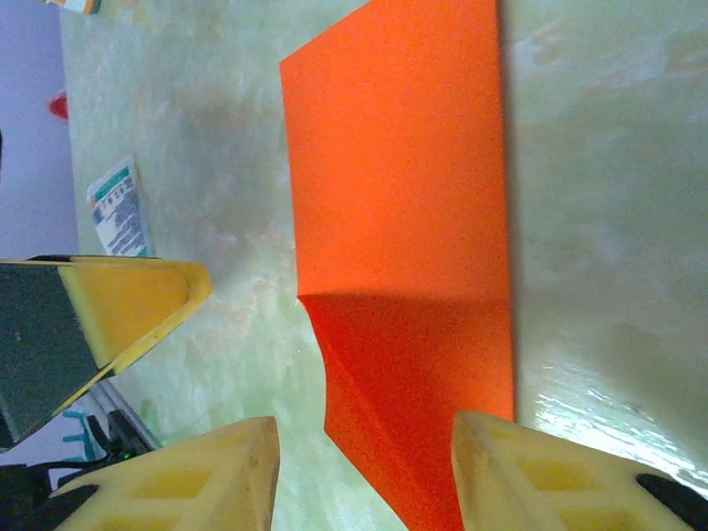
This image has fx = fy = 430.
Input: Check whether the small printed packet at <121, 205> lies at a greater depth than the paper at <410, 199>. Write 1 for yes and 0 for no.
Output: 1
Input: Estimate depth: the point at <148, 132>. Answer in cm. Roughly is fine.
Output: I'd estimate 31 centimetres.
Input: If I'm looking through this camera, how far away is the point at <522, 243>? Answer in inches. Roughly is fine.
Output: Roughly 5 inches from the viewpoint.
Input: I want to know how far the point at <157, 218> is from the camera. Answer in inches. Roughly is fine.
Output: 12 inches from the camera.
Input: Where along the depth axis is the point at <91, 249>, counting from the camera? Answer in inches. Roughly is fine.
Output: I'd say 19 inches.
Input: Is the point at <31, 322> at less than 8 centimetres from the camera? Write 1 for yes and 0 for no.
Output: 0
